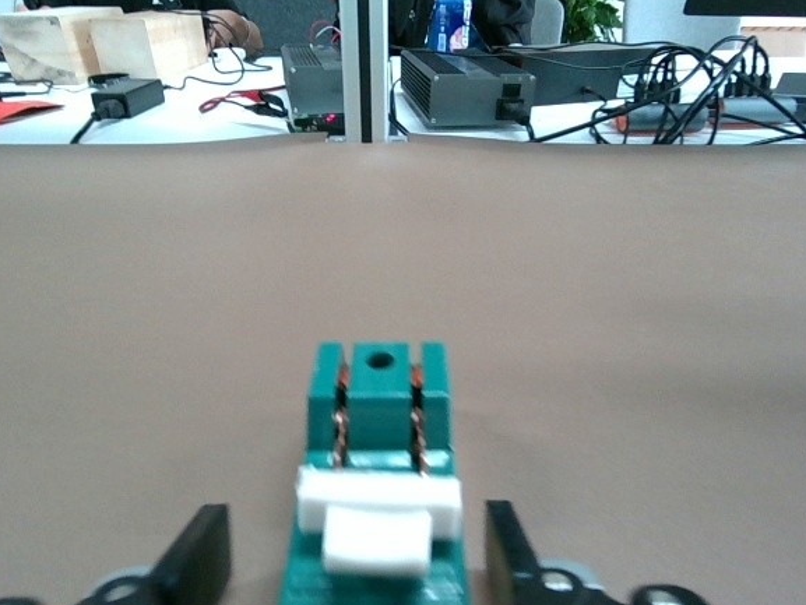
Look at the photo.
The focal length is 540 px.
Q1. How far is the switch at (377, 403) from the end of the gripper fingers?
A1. Around 4.3 centimeters, I'd say.

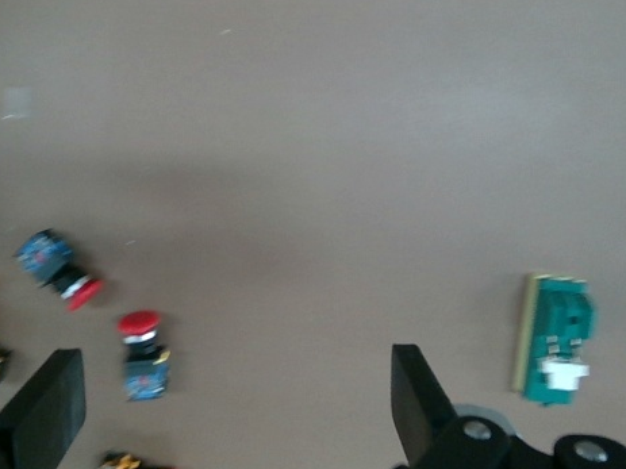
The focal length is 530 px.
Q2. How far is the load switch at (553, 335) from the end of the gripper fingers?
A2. Around 42.4 centimeters, I'd say.

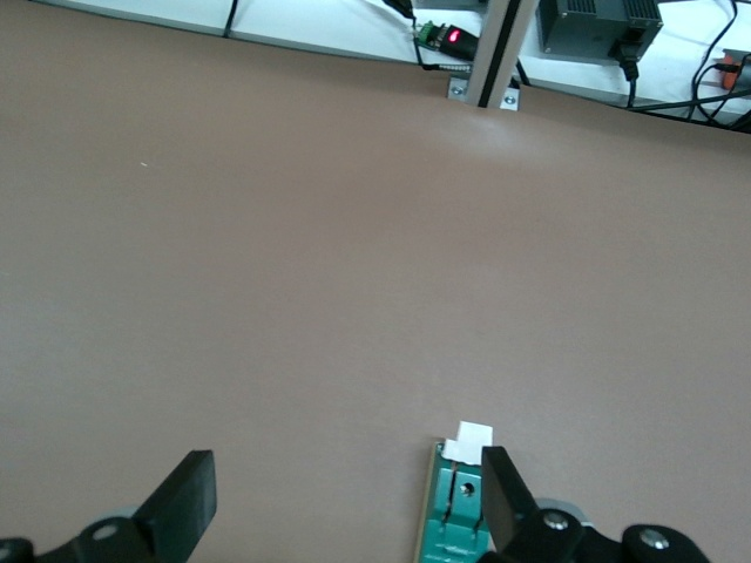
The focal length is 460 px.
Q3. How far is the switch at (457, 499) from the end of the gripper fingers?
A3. Around 16.0 centimeters, I'd say.

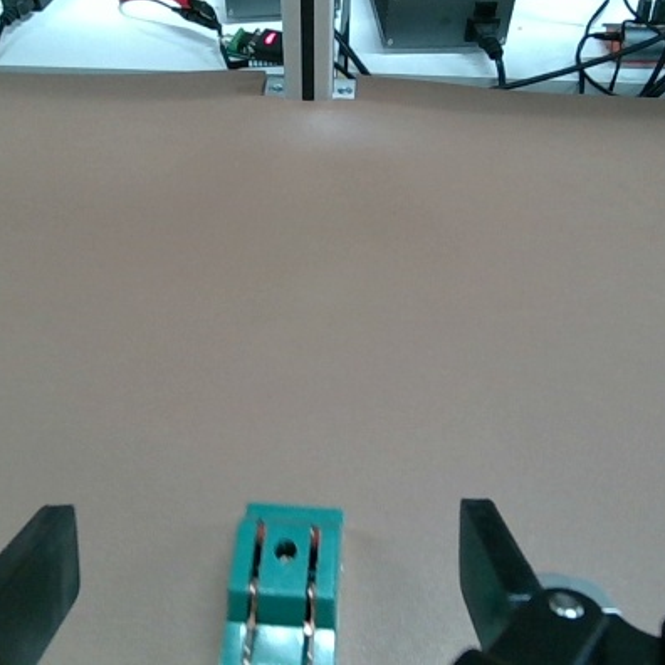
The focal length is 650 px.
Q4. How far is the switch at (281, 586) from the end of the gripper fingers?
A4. Around 9.0 centimeters, I'd say.

